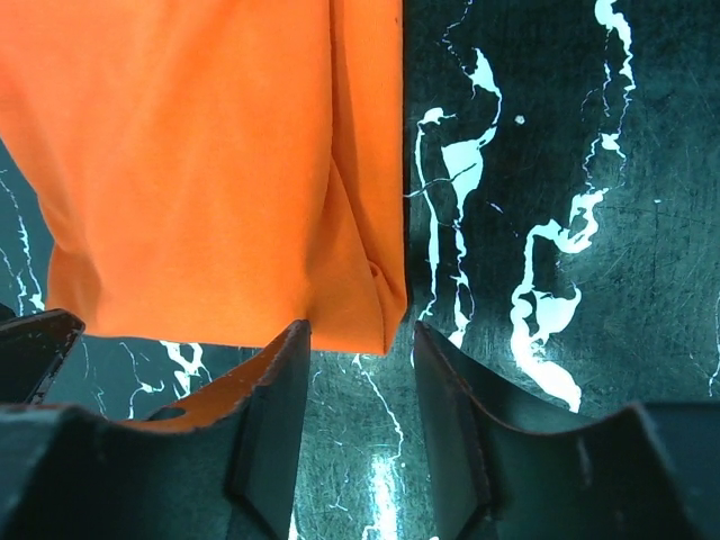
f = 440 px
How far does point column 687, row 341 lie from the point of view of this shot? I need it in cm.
approximately 14.7 cm

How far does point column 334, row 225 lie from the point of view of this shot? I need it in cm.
approximately 15.3 cm

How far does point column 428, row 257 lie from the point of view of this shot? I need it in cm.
approximately 16.7 cm

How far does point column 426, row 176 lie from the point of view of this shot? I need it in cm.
approximately 15.8 cm

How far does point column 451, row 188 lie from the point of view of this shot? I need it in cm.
approximately 15.6 cm

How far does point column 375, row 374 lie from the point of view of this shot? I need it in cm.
approximately 18.9 cm

